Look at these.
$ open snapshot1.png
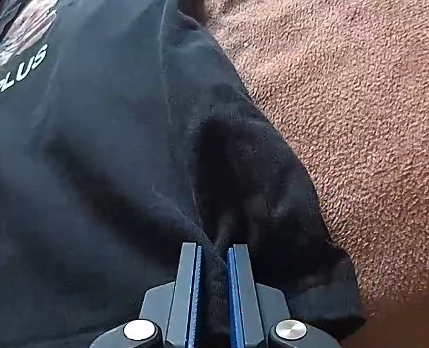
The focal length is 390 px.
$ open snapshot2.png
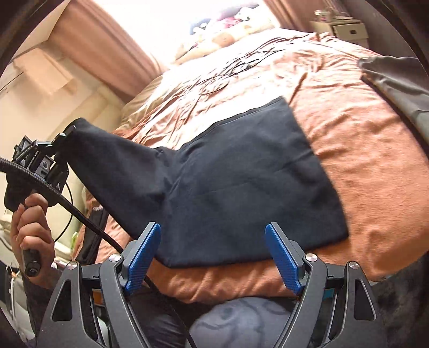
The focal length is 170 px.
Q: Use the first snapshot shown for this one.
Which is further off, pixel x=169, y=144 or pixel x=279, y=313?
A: It would be pixel x=169, y=144.
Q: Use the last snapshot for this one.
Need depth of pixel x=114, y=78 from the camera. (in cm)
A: About 136.8 cm from the camera.
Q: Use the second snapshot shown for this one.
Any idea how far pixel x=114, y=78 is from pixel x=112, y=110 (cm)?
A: I get 38.5 cm.
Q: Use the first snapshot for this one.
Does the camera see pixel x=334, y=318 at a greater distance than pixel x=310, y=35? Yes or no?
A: no
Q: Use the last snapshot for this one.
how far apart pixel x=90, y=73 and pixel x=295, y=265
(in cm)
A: Just about 225.1 cm.
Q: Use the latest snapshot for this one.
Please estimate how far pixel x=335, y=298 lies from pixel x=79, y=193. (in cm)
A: Estimated: 135.3 cm.
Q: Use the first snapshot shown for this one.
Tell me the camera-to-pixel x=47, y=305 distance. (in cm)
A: 19.9 cm.
